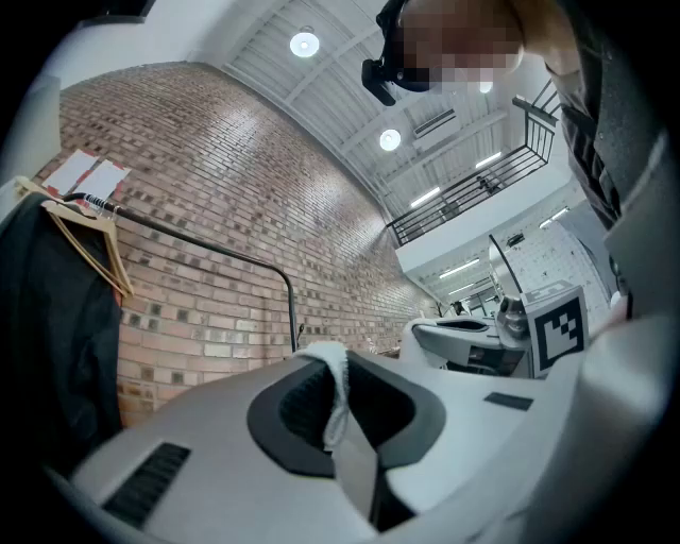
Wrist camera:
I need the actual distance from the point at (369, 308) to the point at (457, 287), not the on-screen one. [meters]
6.825m.

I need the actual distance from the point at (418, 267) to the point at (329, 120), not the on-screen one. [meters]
4.183m.

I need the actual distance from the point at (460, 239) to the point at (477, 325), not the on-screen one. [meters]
3.623m.

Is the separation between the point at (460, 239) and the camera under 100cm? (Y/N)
N.

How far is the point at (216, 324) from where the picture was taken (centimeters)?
56.5cm.

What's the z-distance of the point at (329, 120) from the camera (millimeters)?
3129mm.

